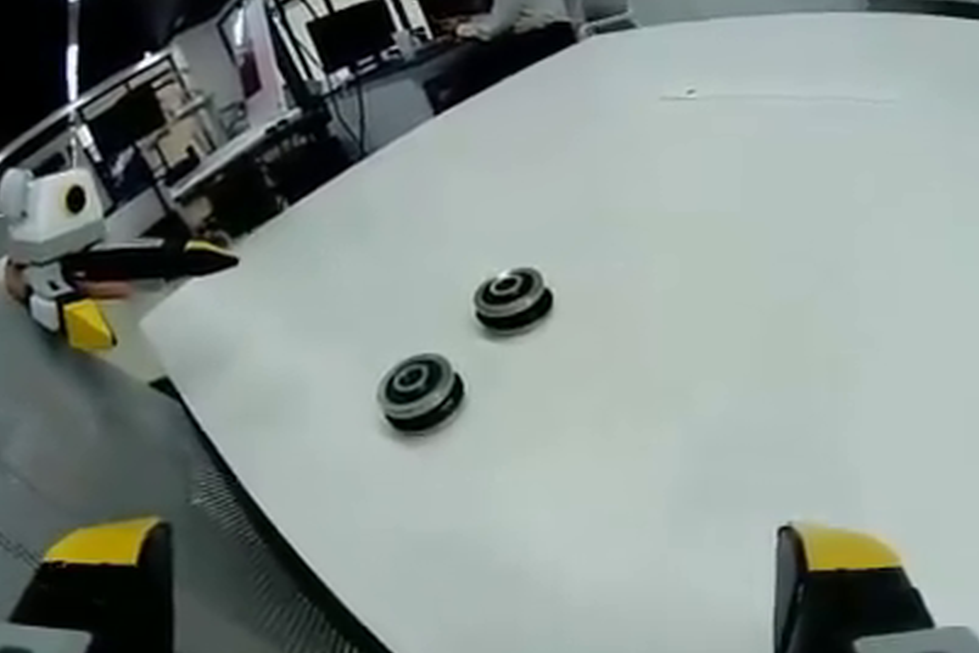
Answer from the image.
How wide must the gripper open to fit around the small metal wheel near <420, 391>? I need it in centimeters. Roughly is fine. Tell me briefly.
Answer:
Side to side, the width of the small metal wheel near <420, 391> is about 4 cm.
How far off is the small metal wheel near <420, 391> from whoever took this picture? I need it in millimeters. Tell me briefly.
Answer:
The small metal wheel near <420, 391> is at a depth of 247 mm.
